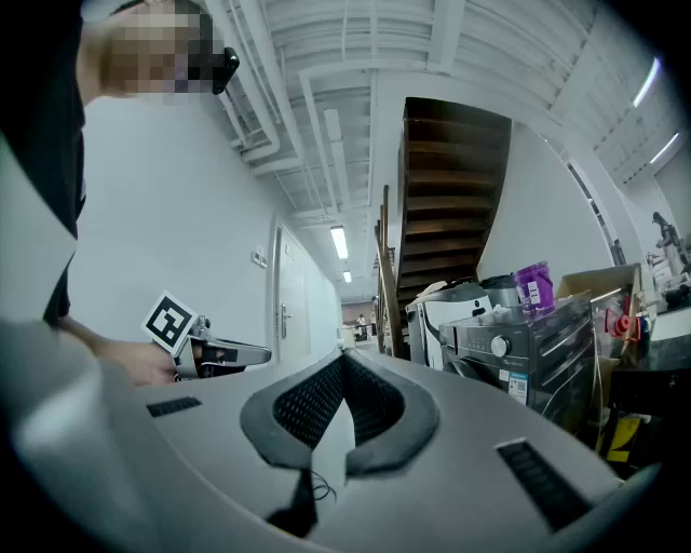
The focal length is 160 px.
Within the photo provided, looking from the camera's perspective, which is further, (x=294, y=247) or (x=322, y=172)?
(x=294, y=247)

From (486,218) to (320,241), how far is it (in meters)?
2.790

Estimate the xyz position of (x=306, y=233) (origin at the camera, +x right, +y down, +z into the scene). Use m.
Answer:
(-0.678, -0.660, 2.701)

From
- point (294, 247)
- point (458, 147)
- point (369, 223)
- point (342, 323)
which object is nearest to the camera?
point (458, 147)

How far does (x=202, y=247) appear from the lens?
73.6 cm

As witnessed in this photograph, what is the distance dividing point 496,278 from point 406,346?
1440 mm

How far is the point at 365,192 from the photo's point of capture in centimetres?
210.0

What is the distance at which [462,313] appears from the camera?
95.6 centimetres

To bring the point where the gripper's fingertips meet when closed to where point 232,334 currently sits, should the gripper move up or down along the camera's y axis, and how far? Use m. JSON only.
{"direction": "down", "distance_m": 0.344}

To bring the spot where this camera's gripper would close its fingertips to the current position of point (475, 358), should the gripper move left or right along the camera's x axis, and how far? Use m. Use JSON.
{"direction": "right", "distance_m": 0.489}

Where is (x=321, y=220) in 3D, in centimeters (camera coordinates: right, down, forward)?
(-36.3, -76.3, 233.6)

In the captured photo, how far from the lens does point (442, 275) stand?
2152mm

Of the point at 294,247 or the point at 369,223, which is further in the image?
the point at 369,223

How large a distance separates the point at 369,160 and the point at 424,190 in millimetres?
636

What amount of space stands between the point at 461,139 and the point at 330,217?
186.7 centimetres

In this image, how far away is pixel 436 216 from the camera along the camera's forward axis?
1664 millimetres

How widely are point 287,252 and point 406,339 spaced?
2.029 m

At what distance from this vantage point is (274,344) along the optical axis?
1.319m

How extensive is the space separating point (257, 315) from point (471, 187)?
241.5 centimetres

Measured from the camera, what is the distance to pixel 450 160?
1.241 meters

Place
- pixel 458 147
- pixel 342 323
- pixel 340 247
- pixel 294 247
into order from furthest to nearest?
pixel 342 323, pixel 340 247, pixel 294 247, pixel 458 147

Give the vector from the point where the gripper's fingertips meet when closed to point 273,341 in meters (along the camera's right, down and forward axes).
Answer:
(-0.630, 0.562, 1.205)

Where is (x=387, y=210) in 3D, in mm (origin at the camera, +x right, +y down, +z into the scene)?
(533, -805, 1995)

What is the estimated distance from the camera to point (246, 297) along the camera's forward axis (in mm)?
1091

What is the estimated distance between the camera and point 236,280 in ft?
3.319

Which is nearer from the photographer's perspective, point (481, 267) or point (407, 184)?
point (407, 184)

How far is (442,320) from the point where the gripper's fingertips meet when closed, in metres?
1.189
